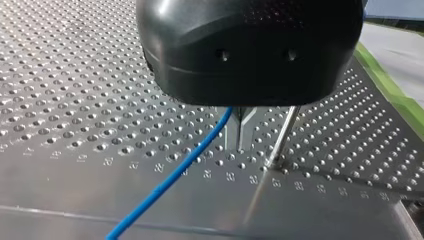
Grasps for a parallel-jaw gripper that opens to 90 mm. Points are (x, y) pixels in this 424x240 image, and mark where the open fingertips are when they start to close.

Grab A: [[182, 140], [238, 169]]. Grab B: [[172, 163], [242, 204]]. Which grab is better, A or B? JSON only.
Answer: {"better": "A", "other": "misses"}

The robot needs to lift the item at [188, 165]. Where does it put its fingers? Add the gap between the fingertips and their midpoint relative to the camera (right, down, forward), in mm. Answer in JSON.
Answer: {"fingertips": [[187, 142], [229, 167]], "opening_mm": 38, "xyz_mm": [-6, 19, 225]}

